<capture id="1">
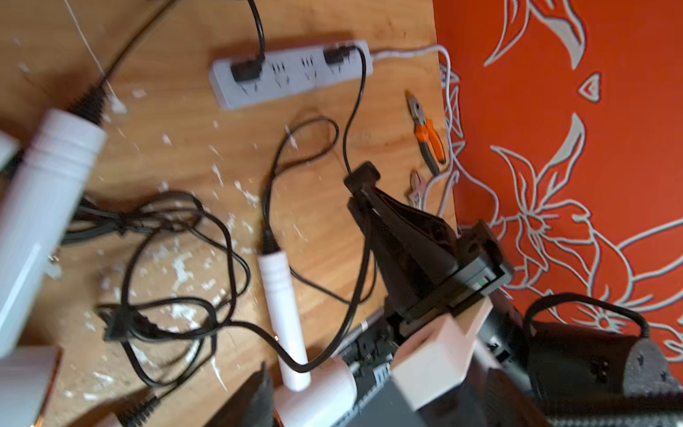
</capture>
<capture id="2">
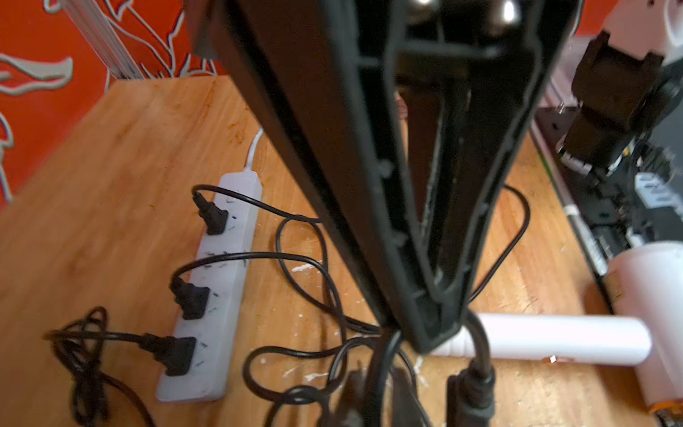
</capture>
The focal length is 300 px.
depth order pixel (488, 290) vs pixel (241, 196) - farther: pixel (241, 196)
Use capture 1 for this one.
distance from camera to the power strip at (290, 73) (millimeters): 373
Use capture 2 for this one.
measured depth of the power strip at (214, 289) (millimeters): 300
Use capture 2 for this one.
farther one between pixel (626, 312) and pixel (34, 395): pixel (34, 395)
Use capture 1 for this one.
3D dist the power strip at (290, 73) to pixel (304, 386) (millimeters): 361
